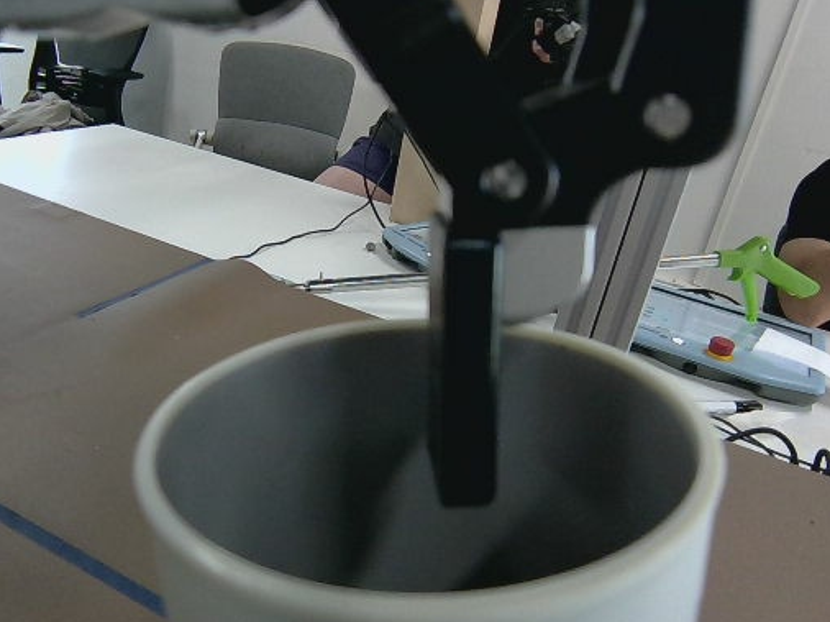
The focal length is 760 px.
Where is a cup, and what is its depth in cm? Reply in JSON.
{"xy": [330, 596], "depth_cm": 8.6}
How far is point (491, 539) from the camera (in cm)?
15.4
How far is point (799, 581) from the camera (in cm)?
48.0
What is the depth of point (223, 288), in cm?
75.8
